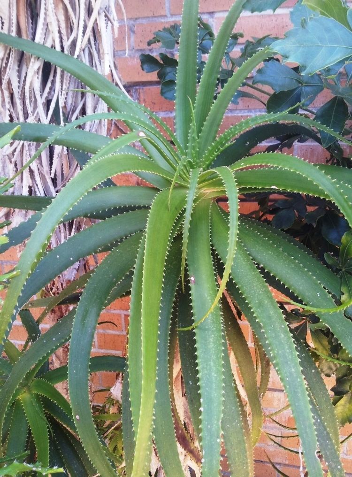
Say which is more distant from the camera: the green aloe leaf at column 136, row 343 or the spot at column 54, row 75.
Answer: My answer is the spot at column 54, row 75.
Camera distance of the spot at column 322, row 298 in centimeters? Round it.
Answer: Estimated at 105 cm.
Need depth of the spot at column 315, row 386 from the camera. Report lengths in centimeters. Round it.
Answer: The depth is 114 cm.
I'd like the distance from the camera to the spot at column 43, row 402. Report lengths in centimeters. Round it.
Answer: That's 138 cm.
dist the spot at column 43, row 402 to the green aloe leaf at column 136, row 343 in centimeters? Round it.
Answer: Looks like 55 cm.
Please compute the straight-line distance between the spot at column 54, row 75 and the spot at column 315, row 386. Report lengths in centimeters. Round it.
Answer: Approximately 106 cm.
